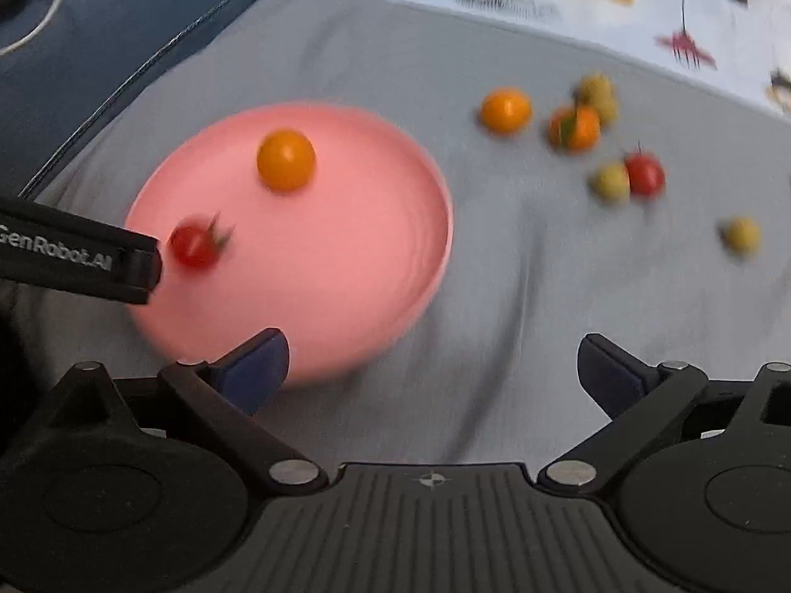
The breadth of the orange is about 40 mm.
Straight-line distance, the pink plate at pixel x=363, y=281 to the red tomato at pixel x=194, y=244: 100 mm.
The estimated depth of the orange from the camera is 286 mm.
